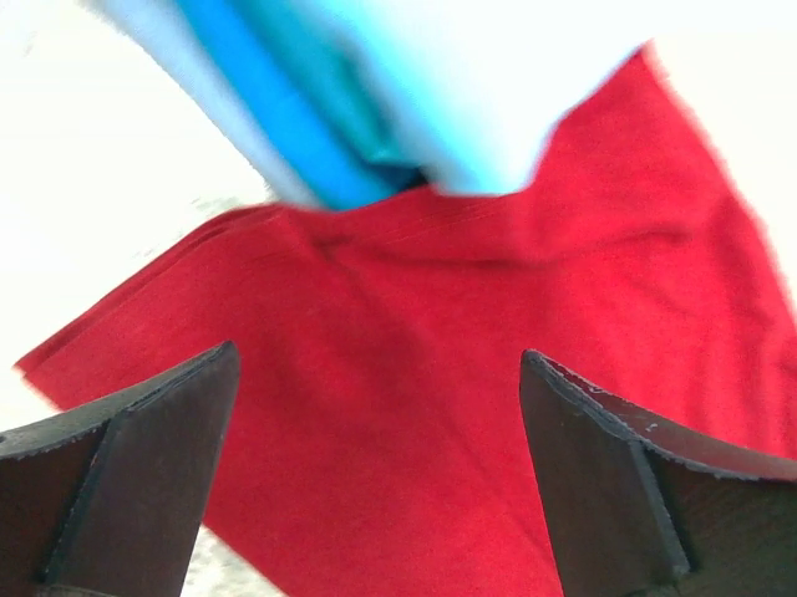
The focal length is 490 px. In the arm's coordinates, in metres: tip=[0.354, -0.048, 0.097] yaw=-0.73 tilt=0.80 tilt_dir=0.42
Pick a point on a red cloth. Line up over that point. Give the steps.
Red cloth: pixel (375, 478)
Spot straight below the gripper: (314, 311)
Gap right in the picture ≈ 0.030 m
Gap up in the picture ≈ -0.091 m
Picture right, in the arm's axes = (cos(yaw), sin(yaw)) = (cos(-0.73), sin(-0.73)) = (0.745, -0.667)
Picture up, in the arm's axes = (-sin(yaw), cos(yaw)) = (0.667, 0.745)
Move = gap right * picture right + gap up * picture up = 0.030 * (0.745, -0.667) + (-0.091) * (0.667, 0.745) = (-0.038, -0.088) m
Goal = tip + move = (0.354, -0.048) + (-0.038, -0.088) = (0.316, -0.136) m
Length of the move = sqrt((-0.038)^2 + (-0.088)^2) = 0.096 m
Lined up before moving (within 0.02 m)? 0.096 >= 0.02, so no
